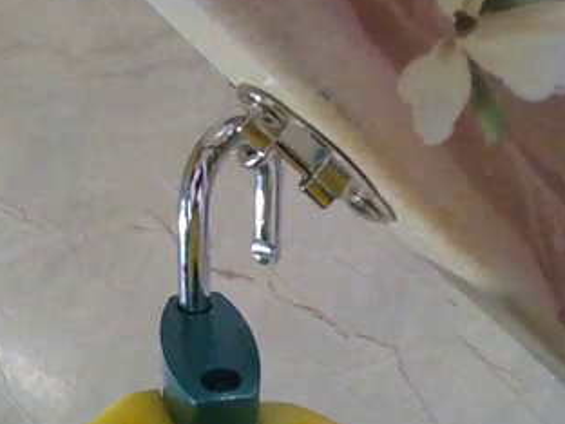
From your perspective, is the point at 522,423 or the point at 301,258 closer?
the point at 301,258

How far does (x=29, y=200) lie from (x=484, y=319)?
0.363ft

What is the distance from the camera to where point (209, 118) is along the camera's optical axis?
152mm

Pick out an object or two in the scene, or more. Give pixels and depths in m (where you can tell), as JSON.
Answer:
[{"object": "padlock", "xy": [212, 366], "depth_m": 0.083}, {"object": "floral box", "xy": [511, 13]}, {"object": "metal hasp ring", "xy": [305, 169]}]

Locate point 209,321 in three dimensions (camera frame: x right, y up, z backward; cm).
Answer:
(-0.9, -1.4, -9.0)

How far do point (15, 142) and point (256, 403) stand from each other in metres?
0.092

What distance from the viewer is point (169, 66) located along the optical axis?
147 mm

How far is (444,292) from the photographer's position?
0.175 m

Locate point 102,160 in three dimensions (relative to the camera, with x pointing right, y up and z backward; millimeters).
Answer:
(-39, 11, -150)

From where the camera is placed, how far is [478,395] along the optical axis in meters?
0.185

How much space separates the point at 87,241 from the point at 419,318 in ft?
0.264

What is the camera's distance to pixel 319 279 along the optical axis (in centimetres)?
16.8

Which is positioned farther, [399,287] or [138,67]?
[399,287]

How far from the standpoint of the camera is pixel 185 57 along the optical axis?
14.7 centimetres

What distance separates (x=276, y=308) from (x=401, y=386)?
3.9 cm

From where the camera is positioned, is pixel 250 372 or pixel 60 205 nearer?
pixel 250 372

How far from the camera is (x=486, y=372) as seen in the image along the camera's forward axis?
0.602 feet

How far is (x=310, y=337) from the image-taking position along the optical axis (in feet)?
0.564
